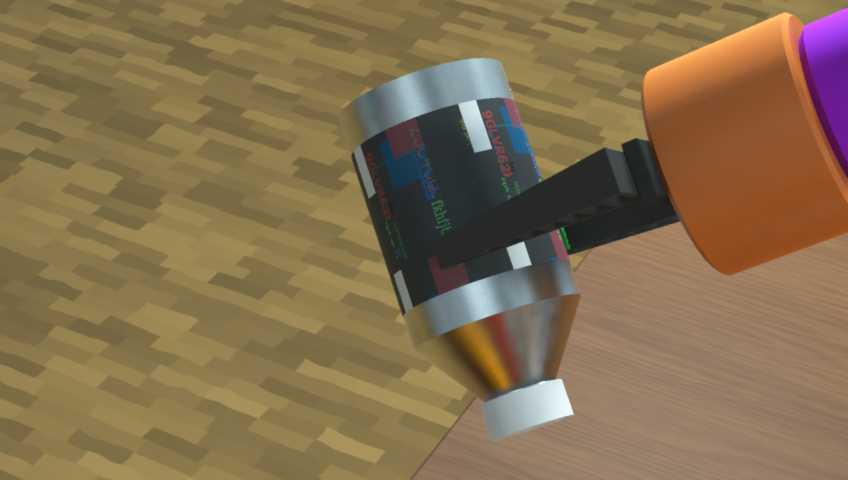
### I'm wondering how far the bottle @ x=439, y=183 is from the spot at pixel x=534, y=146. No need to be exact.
~1.5 metres

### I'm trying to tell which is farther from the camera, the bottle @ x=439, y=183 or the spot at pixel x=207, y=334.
the spot at pixel x=207, y=334

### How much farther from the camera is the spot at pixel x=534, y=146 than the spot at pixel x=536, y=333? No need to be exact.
~1.5 metres

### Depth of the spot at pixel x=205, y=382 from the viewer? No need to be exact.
~1.7 metres

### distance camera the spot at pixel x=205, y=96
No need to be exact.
~2.2 metres

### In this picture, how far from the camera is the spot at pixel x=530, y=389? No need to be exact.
~0.6 metres

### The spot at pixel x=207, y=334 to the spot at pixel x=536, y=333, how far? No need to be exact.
~1.2 metres

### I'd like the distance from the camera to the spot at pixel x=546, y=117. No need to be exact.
~2.1 metres

